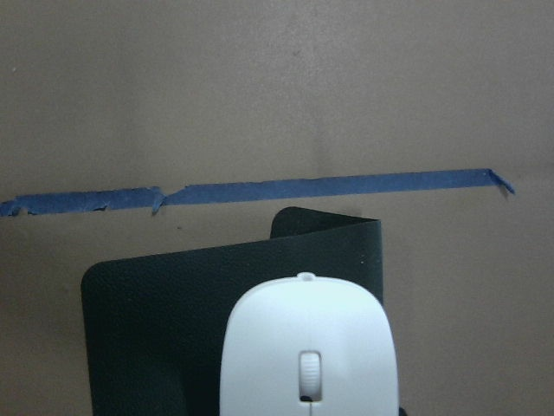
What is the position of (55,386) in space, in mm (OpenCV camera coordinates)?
(-100, 80, 182)

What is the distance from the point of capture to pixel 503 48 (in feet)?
0.776

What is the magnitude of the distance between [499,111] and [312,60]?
11.2 centimetres

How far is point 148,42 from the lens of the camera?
209 mm

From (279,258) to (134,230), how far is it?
0.071 m

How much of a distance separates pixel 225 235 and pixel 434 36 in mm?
165

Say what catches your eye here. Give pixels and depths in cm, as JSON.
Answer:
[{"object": "mouse", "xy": [308, 355], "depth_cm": 12.4}, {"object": "mat", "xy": [155, 329], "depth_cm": 18.7}]

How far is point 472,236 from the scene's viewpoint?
0.217 meters

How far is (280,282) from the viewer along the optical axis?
131 mm

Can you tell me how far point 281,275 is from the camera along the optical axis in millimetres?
193

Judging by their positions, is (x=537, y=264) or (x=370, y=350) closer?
(x=370, y=350)

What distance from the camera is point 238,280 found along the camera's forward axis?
192 mm

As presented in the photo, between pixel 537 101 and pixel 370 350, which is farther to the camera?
pixel 537 101

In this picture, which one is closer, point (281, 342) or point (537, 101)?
point (281, 342)

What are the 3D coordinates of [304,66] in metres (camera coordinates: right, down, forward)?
(0.015, -0.078, 0.219)

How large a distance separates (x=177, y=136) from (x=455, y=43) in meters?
0.167

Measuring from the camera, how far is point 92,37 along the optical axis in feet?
0.676

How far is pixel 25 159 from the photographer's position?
0.635 feet
